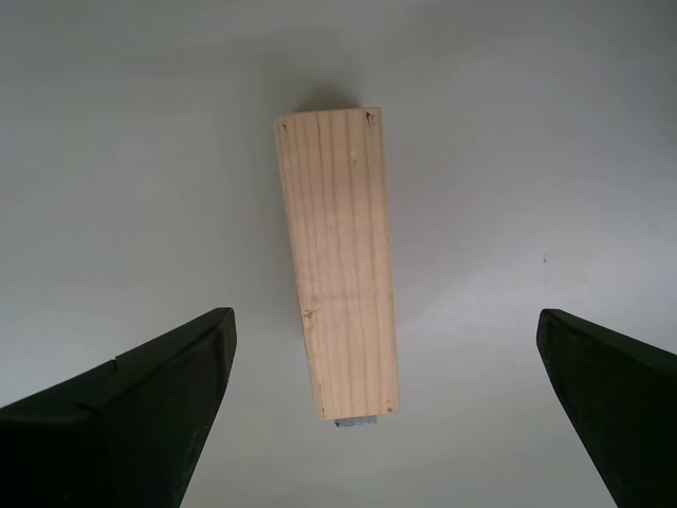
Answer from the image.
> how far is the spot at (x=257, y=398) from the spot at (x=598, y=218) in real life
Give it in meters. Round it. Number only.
0.21
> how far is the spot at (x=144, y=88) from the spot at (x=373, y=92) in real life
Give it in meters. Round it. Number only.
0.10
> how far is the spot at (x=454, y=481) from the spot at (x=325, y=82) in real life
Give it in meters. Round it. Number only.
0.25
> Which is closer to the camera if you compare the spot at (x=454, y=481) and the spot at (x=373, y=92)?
spot at (x=373, y=92)
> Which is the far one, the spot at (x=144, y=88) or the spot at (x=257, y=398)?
spot at (x=257, y=398)
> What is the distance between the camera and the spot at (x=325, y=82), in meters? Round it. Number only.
0.19
